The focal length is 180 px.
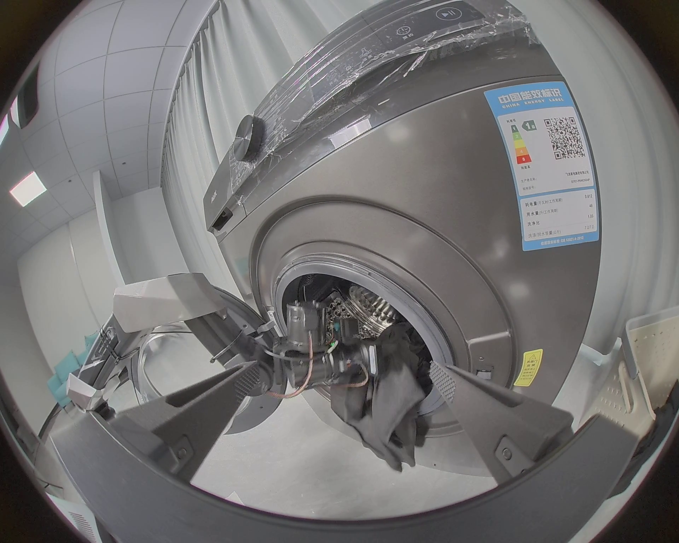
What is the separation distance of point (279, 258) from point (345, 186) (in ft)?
0.557

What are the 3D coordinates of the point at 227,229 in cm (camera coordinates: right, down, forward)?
(-22.7, -8.4, 32.9)

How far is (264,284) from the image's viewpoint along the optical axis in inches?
13.63

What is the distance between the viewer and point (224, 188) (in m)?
0.268

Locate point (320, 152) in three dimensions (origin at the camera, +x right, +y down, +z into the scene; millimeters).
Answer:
(-18, -108, 149)

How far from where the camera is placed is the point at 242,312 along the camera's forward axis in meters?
0.351

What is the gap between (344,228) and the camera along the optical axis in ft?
0.604

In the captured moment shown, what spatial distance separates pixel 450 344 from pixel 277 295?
27.6 cm

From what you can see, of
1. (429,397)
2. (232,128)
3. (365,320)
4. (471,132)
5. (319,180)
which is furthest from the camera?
(232,128)

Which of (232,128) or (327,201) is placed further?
(232,128)

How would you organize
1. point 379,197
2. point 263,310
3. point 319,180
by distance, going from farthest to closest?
point 263,310 > point 319,180 > point 379,197

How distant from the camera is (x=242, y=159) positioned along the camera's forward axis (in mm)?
186

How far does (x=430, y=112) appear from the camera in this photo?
0.300ft

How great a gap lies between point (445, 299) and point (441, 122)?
0.143 metres

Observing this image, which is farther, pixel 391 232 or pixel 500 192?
pixel 391 232

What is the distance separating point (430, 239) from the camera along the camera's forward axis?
137 mm

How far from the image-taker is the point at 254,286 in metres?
0.366

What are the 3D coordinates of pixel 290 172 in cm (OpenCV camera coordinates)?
(-5.3, -10.5, 17.8)

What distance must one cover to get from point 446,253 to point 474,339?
0.314 ft

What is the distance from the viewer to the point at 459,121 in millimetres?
85

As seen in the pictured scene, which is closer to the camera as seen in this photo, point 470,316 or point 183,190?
point 470,316

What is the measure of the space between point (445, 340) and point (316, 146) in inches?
8.87

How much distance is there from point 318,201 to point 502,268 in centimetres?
17.5
